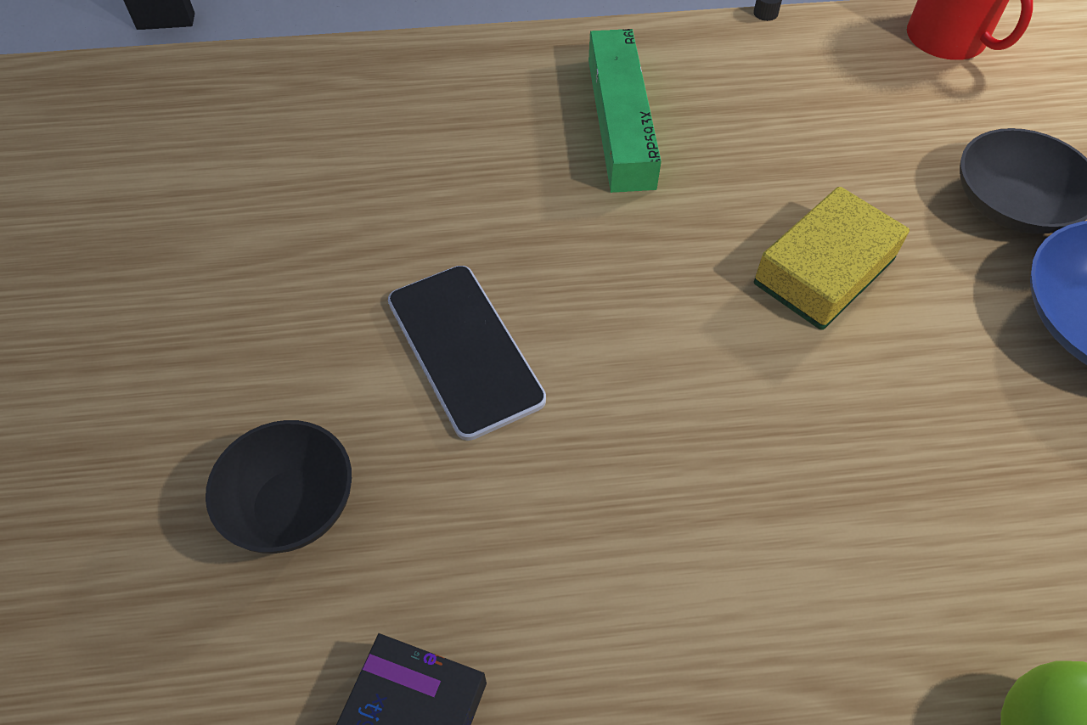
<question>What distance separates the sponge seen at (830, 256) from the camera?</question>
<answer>Approx. 27.5 in.</answer>
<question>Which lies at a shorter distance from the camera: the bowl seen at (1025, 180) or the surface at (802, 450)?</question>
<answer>The surface at (802, 450).</answer>
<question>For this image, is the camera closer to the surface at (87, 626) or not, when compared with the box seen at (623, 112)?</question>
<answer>Yes.</answer>
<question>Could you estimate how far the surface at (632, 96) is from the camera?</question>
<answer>Approx. 31.8 in.</answer>
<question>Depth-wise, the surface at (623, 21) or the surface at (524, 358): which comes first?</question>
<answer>The surface at (524, 358).</answer>
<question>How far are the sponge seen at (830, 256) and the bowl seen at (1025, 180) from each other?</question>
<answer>Approx. 9.7 in.</answer>
